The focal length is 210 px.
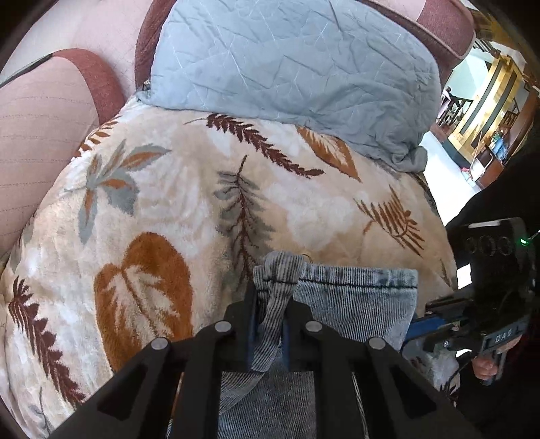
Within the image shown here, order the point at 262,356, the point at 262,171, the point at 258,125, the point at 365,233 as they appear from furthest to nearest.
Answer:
the point at 258,125, the point at 262,171, the point at 365,233, the point at 262,356

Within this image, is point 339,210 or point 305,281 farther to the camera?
point 339,210

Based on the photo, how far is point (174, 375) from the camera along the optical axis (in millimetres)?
61

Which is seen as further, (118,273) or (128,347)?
(118,273)

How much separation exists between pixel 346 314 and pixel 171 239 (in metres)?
0.157

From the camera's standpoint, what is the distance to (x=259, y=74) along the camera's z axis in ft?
0.941

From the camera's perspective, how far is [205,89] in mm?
294

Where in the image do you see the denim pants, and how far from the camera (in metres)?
(354, 301), 0.116 metres

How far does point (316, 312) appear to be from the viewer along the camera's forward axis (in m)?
0.120

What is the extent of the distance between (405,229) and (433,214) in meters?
0.130

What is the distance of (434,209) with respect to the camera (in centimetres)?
31.3

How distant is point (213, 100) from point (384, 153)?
13.75 inches

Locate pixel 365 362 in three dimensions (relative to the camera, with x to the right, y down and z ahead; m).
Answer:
(0.038, 0.050, 0.061)

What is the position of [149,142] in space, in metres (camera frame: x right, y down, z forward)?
(-0.171, -0.129, 0.246)

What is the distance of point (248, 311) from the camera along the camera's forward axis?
9.1 centimetres

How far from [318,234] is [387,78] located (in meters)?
0.350

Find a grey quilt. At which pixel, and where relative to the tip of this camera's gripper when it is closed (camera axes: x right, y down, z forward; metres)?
[297, 61], offset (0.055, -0.333, 0.139)

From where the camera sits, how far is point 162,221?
18.4 centimetres

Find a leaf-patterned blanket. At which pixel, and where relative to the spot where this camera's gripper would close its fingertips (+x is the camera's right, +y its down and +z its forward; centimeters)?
(176, 209), offset (-9.1, -5.6, 6.3)

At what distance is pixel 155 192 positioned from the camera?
20.1cm
